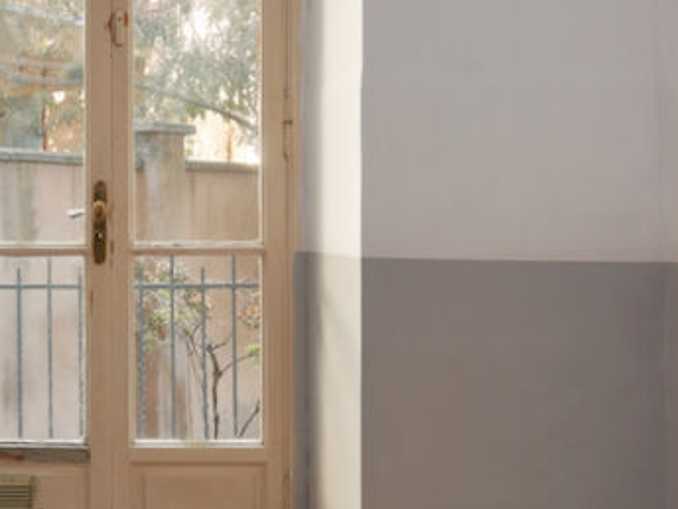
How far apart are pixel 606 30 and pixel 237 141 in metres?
1.12

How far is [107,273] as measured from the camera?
389cm

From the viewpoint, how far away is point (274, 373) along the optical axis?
399 cm

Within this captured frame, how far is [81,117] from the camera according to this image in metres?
3.86

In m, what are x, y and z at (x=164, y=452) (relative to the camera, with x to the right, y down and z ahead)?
(-0.55, 0.62, 3.94)

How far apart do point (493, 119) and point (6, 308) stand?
1571 millimetres

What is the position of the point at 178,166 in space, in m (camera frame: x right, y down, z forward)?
(-0.51, -0.27, 3.93)

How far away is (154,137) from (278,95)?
0.41 meters

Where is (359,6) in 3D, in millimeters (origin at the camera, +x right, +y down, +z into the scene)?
(48, -670, 3452)

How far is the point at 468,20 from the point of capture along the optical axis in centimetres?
350

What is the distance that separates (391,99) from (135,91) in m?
0.88

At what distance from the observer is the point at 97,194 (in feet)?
12.7

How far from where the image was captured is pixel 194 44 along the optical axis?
390cm

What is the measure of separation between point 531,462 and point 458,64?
109 cm

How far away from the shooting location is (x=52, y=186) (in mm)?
3858

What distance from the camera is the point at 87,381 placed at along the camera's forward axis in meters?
3.90

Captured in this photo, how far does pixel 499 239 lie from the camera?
3539mm

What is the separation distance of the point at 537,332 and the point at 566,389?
170mm
